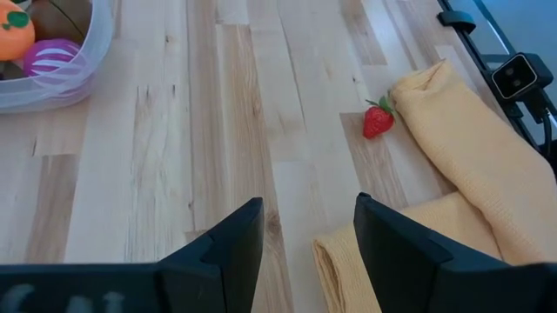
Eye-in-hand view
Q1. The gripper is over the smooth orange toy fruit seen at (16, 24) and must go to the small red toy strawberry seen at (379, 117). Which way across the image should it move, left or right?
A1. right

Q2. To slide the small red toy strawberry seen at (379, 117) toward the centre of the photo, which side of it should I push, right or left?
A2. right

